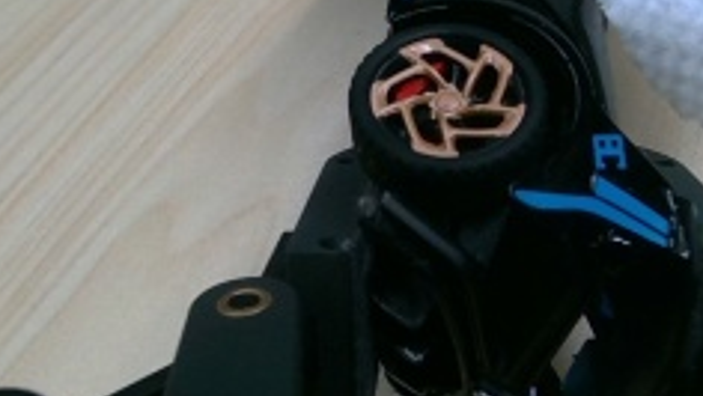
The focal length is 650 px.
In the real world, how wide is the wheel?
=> That'd be about 24 mm.
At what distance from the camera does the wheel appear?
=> It's roughly 83 mm from the lens.
